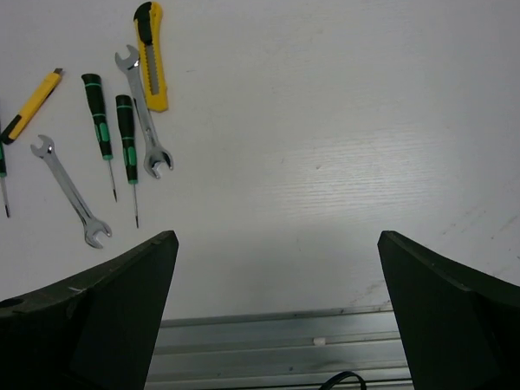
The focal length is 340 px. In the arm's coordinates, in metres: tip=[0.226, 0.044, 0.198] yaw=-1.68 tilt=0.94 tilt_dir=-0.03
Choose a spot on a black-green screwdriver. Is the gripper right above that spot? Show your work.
Black-green screwdriver: at (125, 112)
Where the gripper would land: (302, 225)
Gap right in the picture ≈ -0.193 m
Gap up in the picture ≈ 0.127 m
Picture right, in the arm's axes = (cos(yaw), sin(yaw)) = (cos(-1.68), sin(-1.68)) = (-0.109, -0.994)
Picture up, in the arm's axes = (-sin(yaw), cos(yaw)) = (0.994, -0.109)
Move = gap right * picture right + gap up * picture up = -0.193 * (-0.109, -0.994) + 0.127 * (0.994, -0.109) = (0.147, 0.178) m
Goal = tip + move = (0.226, 0.044) + (0.147, 0.178) = (0.373, 0.222) m
Length of the move = sqrt(0.147^2 + 0.178^2) = 0.231 m
Lined up (within 0.02 m)? 0.231 >= 0.02, so no
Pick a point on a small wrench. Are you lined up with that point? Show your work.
Small wrench: at (94, 225)
Where the gripper would land: (302, 225)
Gap right in the picture ≈ -0.233 m
Gap up in the picture ≈ 0.003 m
Picture right, in the arm's axes = (cos(yaw), sin(yaw)) = (cos(-1.68), sin(-1.68)) = (-0.109, -0.994)
Picture up, in the arm's axes = (-sin(yaw), cos(yaw)) = (0.994, -0.109)
Move = gap right * picture right + gap up * picture up = -0.233 * (-0.109, -0.994) + 0.003 * (0.994, -0.109) = (0.028, 0.231) m
Goal = tip + move = (0.226, 0.044) + (0.028, 0.231) = (0.254, 0.275) m
Length of the move = sqrt(0.028^2 + 0.231^2) = 0.233 m
Lined up (within 0.02 m)? 0.233 >= 0.02, so no
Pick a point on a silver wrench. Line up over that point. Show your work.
Silver wrench: at (156, 153)
Where the gripper would land: (302, 225)
Gap right in the picture ≈ -0.161 m
Gap up in the picture ≈ 0.081 m
Picture right, in the arm's axes = (cos(yaw), sin(yaw)) = (cos(-1.68), sin(-1.68)) = (-0.109, -0.994)
Picture up, in the arm's axes = (-sin(yaw), cos(yaw)) = (0.994, -0.109)
Move = gap right * picture right + gap up * picture up = -0.161 * (-0.109, -0.994) + 0.081 * (0.994, -0.109) = (0.098, 0.151) m
Goal = tip + move = (0.226, 0.044) + (0.098, 0.151) = (0.324, 0.195) m
Length of the move = sqrt(0.098^2 + 0.151^2) = 0.180 m
Lined up before the move (within 0.02 m)? 0.180 >= 0.02, so no
